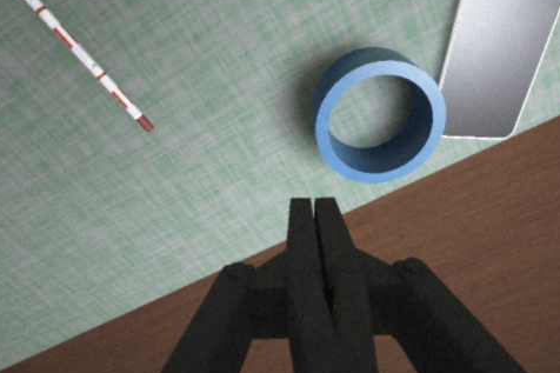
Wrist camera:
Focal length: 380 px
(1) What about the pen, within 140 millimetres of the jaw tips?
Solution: no
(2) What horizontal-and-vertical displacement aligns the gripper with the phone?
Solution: 155 millimetres to the right, 22 millimetres up
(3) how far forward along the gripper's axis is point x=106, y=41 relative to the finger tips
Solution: 206 millimetres
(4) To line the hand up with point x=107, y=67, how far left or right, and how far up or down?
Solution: 144 millimetres to the left, 5 millimetres up
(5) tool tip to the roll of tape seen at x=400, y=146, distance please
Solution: 209 millimetres
